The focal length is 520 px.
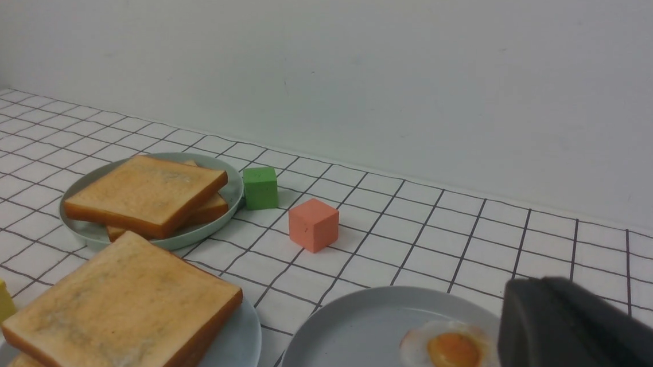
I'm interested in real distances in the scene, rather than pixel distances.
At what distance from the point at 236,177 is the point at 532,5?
0.354 meters

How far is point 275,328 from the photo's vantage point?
424 millimetres

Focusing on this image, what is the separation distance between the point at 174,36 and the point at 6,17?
344 millimetres

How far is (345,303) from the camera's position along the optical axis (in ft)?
1.394

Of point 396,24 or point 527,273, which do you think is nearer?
point 527,273

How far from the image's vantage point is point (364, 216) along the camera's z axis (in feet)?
1.868

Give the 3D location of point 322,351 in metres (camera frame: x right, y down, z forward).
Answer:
(-0.003, 0.129, 0.398)

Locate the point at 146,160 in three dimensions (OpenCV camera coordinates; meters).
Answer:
(-0.202, -0.025, 0.587)

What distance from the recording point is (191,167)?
58.3cm

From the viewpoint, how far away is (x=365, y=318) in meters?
0.427

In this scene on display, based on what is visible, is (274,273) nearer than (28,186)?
Yes

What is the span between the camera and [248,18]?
64.7 centimetres

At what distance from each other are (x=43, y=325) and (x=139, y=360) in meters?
0.079

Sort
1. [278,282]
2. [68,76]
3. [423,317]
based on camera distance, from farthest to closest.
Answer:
[68,76]
[278,282]
[423,317]

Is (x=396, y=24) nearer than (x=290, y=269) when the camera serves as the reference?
No

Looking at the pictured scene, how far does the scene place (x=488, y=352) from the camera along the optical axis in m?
0.386

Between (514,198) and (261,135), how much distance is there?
0.340m

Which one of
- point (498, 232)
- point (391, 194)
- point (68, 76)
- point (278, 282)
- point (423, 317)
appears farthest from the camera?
point (68, 76)

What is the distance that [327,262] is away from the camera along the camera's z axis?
1.638ft

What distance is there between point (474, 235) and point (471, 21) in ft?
0.716

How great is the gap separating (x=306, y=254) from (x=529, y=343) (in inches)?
16.83

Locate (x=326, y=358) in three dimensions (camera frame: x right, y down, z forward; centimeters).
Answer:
(0.0, 13.3, 39.3)

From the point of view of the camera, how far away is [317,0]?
0.596 meters
